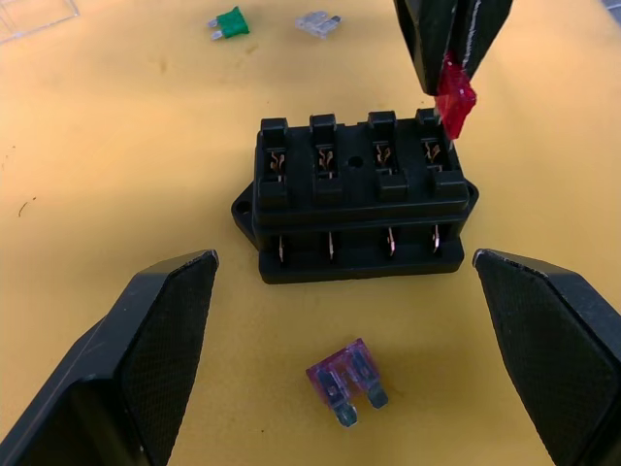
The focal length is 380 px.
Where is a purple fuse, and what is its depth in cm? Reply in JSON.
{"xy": [347, 380], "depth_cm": 10.9}
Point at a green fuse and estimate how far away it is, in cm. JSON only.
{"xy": [230, 23], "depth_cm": 19.6}
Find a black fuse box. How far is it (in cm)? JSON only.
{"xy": [357, 198], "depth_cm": 11.3}
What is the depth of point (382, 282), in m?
0.13
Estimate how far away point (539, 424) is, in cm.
7.4
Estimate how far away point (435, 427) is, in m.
0.10
